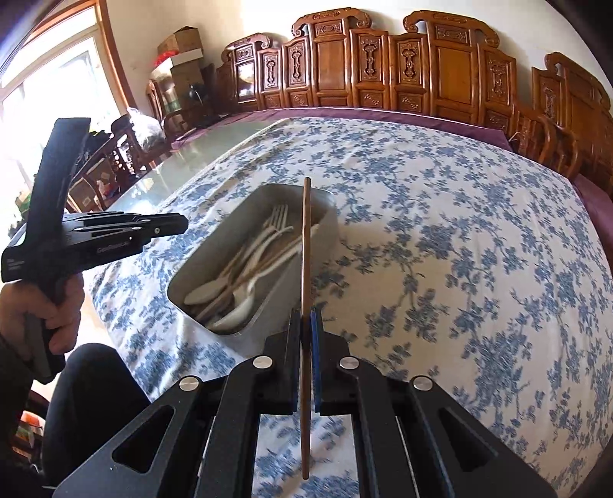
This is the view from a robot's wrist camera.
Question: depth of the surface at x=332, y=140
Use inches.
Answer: 21.0 in.

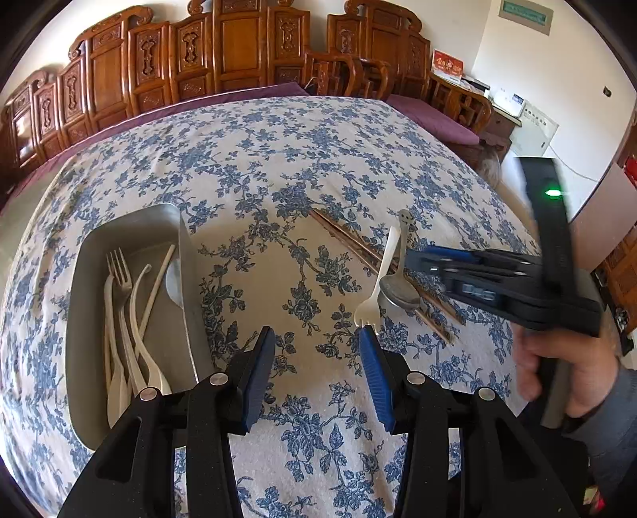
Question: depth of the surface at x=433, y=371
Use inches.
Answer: 7.6 in.

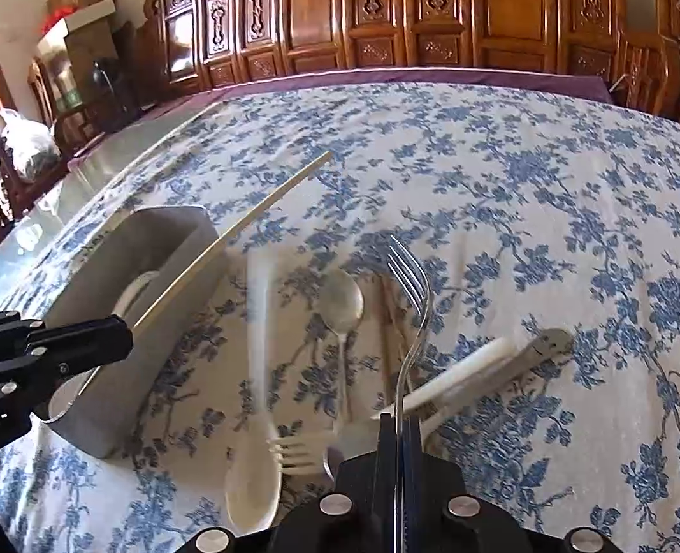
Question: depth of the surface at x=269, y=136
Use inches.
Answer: 21.8 in.

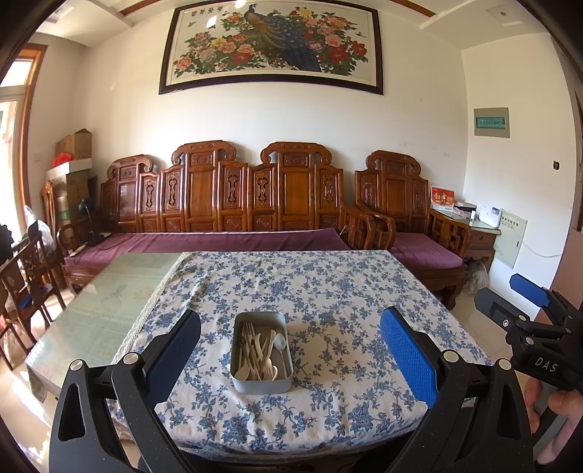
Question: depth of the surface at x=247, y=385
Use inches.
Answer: 14.2 in.

